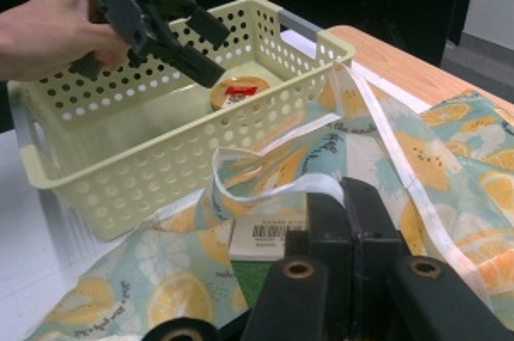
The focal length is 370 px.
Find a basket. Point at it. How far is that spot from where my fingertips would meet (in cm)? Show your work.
Where the fingertips would meet: at (334, 210), depth ≈ 11.2 cm
Basket: at (120, 133), depth ≈ 42.6 cm
Ahead = object depth - fingertip depth = 42.6 - 11.2 = 31.4 cm
Right of the fingertips ≈ -22.1 cm
Down from the fingertips ≈ -7.0 cm
Straight-line distance = √(ahead² + right² + down²) = √(31.4² + (-22.1)² + (-7.0)²) = 39.0 cm
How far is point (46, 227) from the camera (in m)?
0.34
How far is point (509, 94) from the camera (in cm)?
145.3
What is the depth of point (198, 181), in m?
0.34
